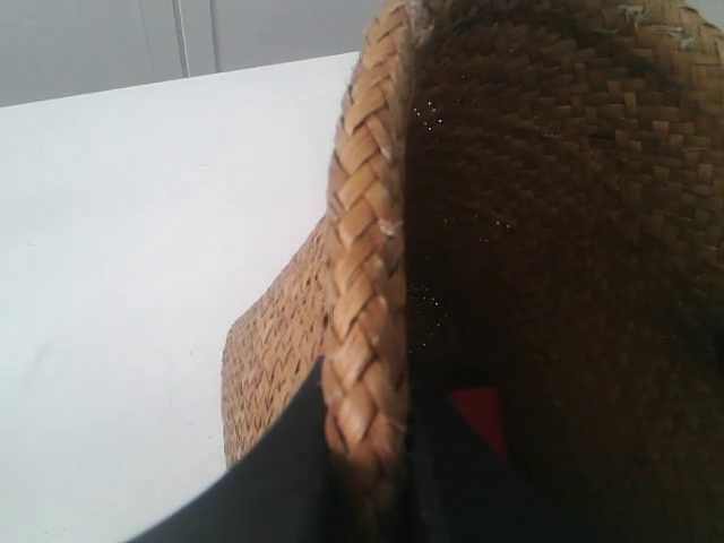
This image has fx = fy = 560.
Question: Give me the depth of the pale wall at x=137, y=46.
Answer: 0.696 meters

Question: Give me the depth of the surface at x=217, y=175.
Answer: 0.579 meters

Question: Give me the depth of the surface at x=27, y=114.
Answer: 0.603 meters

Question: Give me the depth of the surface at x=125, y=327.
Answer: 0.453 meters

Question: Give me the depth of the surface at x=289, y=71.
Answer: 0.720 meters

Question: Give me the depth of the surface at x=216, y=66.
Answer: 0.771 meters

